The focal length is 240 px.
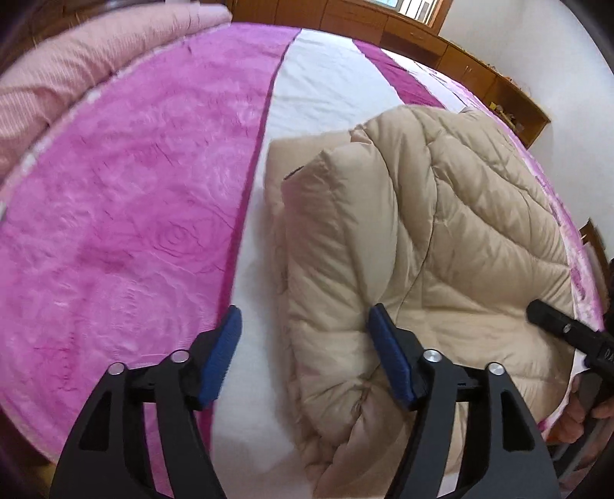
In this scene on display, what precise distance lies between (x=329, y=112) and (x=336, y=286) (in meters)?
0.32

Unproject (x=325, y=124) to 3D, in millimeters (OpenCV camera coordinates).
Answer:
(29, -184, 307)

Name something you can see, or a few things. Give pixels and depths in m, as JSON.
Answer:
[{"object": "beige puffer jacket", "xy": [441, 215], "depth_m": 0.116}, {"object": "bed cover", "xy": [115, 215], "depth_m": 0.173}]

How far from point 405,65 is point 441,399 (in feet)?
4.10

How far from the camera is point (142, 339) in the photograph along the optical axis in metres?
0.13

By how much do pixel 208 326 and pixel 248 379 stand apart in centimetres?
4.4

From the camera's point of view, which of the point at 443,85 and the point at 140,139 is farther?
the point at 443,85

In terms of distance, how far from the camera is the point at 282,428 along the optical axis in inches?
4.55

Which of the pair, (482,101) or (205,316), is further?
(482,101)

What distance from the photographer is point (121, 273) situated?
147 mm

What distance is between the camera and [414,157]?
118 mm

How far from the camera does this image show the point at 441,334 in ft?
0.36

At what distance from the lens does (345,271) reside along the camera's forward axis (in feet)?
0.37

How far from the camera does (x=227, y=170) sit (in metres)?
0.23

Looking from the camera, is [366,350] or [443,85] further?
[443,85]

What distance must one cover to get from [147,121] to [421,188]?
35.3cm

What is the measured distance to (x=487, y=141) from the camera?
0.419 feet

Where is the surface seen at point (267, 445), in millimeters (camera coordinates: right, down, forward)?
(-23, 118, 107)
